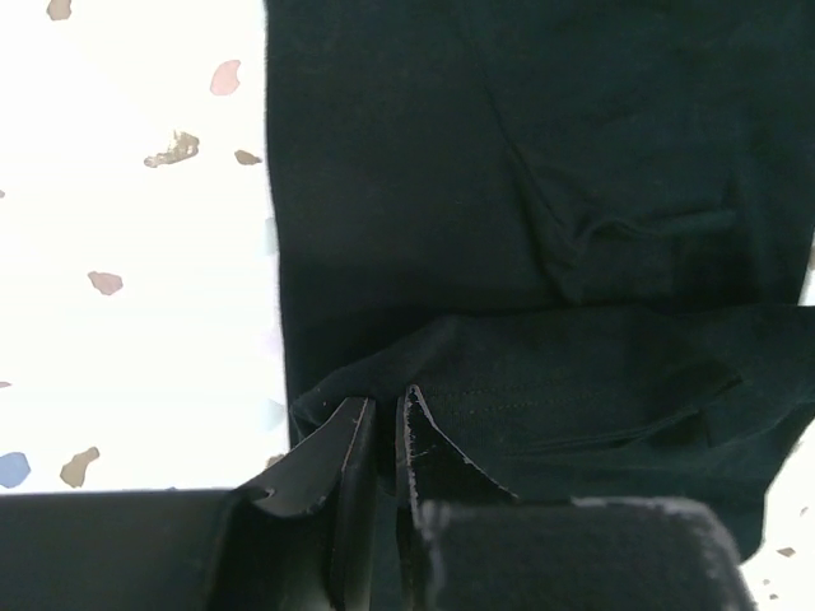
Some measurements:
With 4 centimeters more along my pointing direction, would I still be short of the black hem at [535, 382]?
No
How far across, left or right, is the black hem at [535, 382] from the jaws? I need it in centimetres.
Right by 5.2 centimeters
